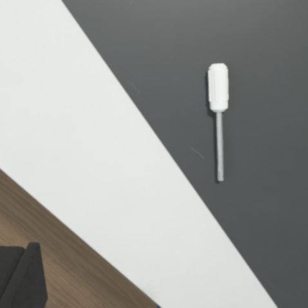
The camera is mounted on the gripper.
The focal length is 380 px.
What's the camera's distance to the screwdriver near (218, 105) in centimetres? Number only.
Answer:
34.0
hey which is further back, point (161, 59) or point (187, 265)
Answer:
point (187, 265)
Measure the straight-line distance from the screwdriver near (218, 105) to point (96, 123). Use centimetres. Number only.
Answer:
11.4
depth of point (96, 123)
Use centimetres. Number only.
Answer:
35.8
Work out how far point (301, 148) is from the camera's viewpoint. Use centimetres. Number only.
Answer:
37.2
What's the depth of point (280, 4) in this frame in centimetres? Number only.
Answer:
33.3
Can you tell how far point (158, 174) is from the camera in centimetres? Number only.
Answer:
37.5
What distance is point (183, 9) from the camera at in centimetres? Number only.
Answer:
33.1
